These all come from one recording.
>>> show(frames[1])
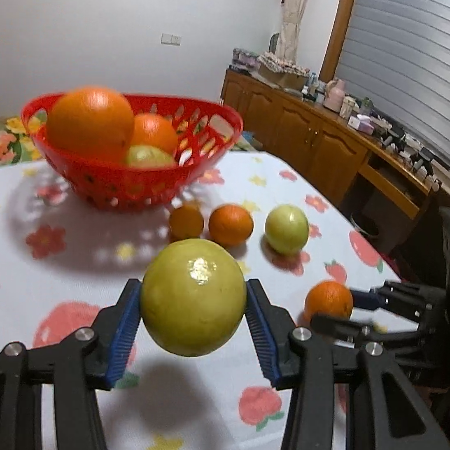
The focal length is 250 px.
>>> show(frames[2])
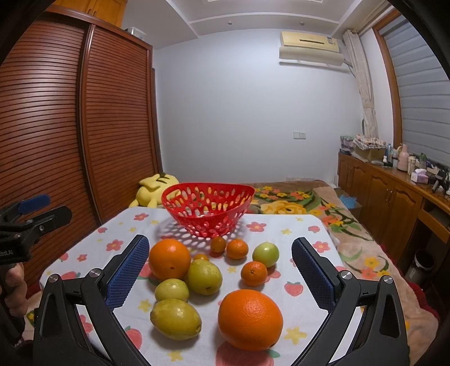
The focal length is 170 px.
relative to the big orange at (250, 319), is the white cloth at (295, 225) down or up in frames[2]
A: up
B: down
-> A
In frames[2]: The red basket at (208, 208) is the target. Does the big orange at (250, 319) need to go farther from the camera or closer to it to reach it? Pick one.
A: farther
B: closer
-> A
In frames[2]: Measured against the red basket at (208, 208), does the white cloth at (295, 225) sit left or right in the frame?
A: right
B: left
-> A
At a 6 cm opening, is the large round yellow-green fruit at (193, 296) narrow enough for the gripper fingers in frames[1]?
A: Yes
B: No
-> A
